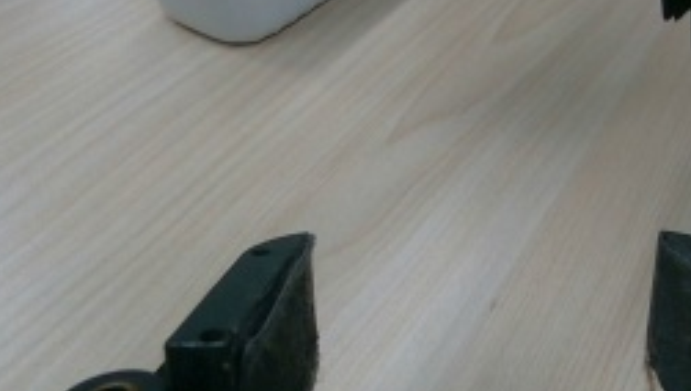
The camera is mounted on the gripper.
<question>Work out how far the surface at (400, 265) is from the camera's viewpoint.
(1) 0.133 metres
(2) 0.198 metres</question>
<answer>(2)</answer>
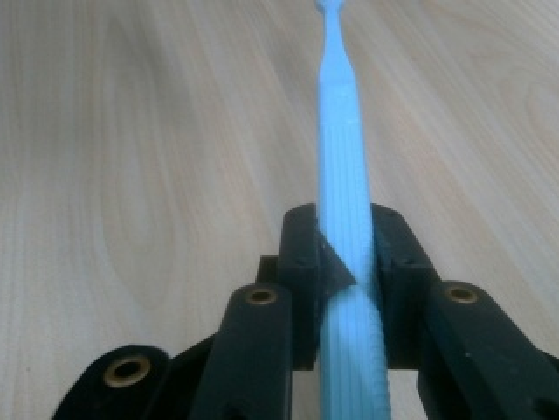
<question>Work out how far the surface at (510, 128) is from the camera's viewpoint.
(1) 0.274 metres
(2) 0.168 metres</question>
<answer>(2)</answer>
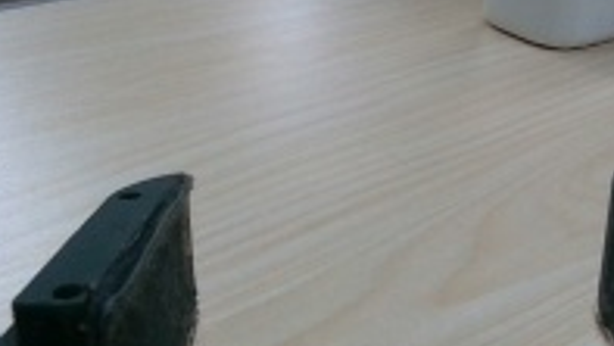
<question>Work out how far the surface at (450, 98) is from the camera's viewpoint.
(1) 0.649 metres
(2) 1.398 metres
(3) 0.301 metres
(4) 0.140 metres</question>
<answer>(3)</answer>
